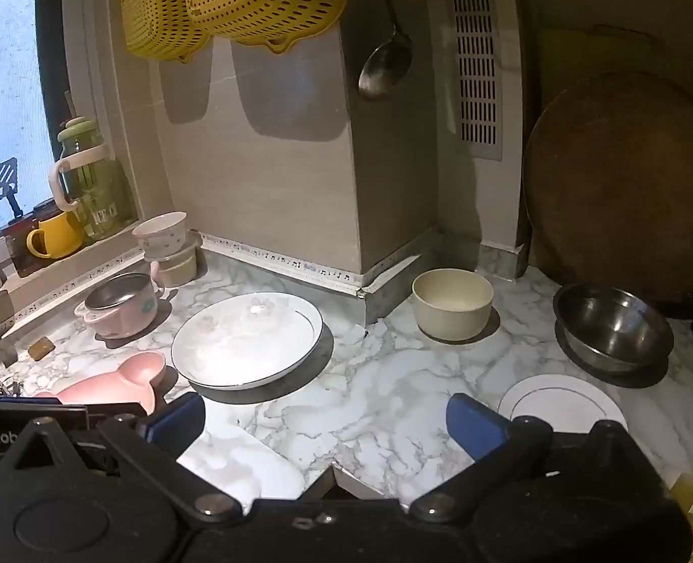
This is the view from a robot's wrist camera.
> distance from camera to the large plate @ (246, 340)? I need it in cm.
50.4
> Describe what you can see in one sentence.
A marble-patterned counter holds plates, bowls and pink dishes, with yellow baskets and a metal spoon hanging above, a large round brown board at the right, and a windowsill with a green pitcher and a yellow mug at the left.
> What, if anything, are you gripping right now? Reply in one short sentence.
I'm not gripping anything.
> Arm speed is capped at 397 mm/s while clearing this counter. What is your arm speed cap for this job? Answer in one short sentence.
My arm speed cap is 397 mm/s.
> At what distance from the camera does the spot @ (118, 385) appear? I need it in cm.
40.8
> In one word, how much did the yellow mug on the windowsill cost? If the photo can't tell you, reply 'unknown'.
Unknown
